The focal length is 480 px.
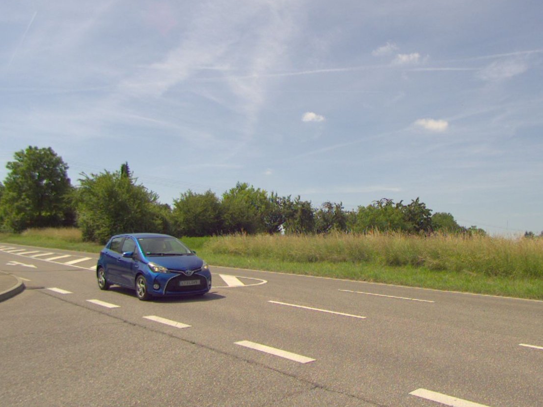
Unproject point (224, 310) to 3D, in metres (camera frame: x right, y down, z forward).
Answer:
(-0.93, 2.03, 9.48)

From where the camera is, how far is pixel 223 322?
8.23 m

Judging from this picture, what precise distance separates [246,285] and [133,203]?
2651 cm

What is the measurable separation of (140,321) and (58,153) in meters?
70.1

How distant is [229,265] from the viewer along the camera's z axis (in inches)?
855

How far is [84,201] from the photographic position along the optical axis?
134 feet

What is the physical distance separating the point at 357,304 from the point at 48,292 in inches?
297

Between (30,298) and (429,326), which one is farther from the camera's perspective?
(30,298)

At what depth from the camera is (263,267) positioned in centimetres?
2072

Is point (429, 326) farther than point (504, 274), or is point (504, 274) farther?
point (504, 274)

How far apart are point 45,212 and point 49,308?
6644cm

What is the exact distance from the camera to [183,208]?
43.8 metres

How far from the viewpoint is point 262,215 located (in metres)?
52.1

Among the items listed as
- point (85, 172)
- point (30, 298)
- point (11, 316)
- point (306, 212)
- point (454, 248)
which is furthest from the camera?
point (306, 212)

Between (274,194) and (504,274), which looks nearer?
(504,274)

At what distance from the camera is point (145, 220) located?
129 ft

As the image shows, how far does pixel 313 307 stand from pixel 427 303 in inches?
99.6

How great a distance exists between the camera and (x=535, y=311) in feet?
30.3

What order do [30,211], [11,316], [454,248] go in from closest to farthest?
[11,316] < [454,248] < [30,211]

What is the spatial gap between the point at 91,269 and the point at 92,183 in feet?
88.4

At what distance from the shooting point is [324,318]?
849 cm

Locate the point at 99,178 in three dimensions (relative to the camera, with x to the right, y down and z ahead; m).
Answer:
(-13.17, -1.77, 38.12)

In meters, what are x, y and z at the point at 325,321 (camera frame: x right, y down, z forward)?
(0.93, 1.97, 8.29)
